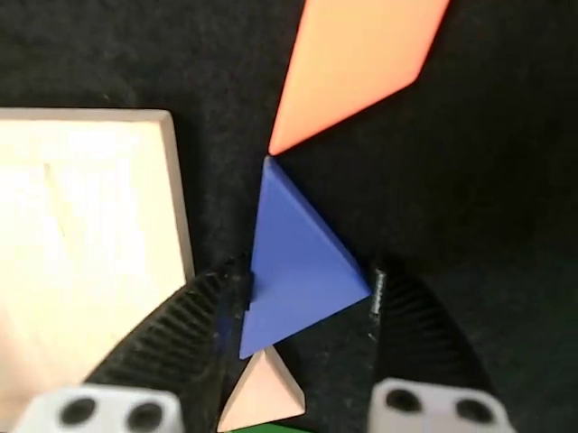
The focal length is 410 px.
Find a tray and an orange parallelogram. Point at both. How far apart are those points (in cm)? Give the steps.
Tray: at (176, 198), depth: about 11.4 cm
Orange parallelogram: at (361, 63), depth: about 9.1 cm
Difference across the image: about 5.6 cm
Depth difference = 11.4 - 9.1 = 2.3 cm
Total distance = sqrt(difference across the image^2 + depth difference^2) = sqrt(5.6^2 + 2.3^2) = 6.1 cm
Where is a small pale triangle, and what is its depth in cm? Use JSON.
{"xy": [262, 397], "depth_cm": 15.2}
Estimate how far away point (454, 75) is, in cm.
9.8
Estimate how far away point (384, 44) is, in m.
0.09
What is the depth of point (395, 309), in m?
0.10
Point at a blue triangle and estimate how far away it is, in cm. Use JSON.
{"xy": [298, 257], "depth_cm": 12.1}
